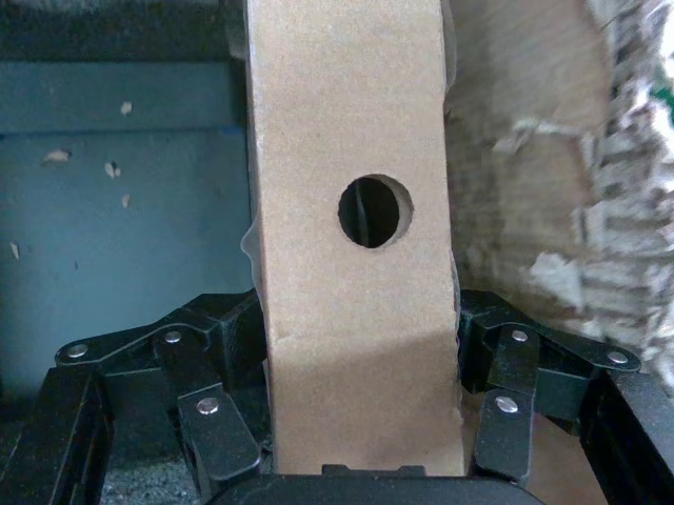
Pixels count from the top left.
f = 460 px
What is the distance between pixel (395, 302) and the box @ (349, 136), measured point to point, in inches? I get 1.7in.
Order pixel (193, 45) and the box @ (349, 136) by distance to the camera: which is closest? The box @ (349, 136) is closer.
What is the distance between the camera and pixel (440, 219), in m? Looks like 0.122m.
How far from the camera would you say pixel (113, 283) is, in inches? Pixel (113, 283) sits about 11.7in away.
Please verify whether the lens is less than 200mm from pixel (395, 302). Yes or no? Yes
